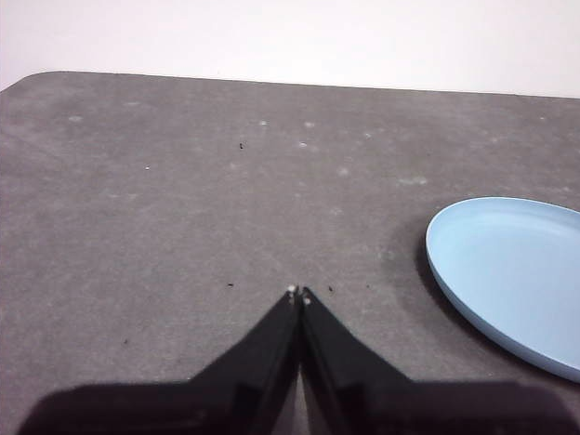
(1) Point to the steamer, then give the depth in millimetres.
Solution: I don't see the steamer anywhere in the frame.
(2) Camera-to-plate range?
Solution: That's 331 millimeters.
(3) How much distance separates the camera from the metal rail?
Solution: I can't see the metal rail here.
